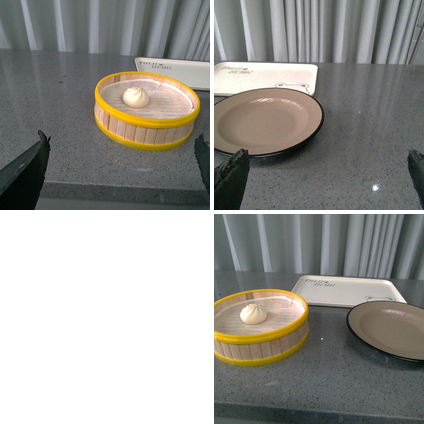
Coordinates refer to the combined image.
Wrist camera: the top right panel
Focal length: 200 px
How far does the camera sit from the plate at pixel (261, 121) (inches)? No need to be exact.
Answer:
15in
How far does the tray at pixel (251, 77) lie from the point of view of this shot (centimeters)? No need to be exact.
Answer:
63cm
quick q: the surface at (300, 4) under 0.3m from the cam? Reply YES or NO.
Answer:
NO
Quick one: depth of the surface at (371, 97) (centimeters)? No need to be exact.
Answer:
53cm
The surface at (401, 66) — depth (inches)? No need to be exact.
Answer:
30in
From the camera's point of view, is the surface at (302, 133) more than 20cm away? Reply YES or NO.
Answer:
YES
